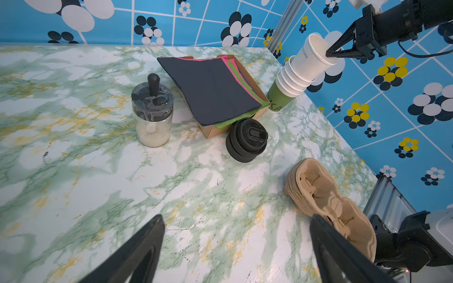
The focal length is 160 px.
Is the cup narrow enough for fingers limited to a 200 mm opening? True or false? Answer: true
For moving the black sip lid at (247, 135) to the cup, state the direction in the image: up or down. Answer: up
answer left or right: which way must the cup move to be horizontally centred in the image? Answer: left
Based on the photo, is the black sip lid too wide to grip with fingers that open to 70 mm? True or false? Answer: true
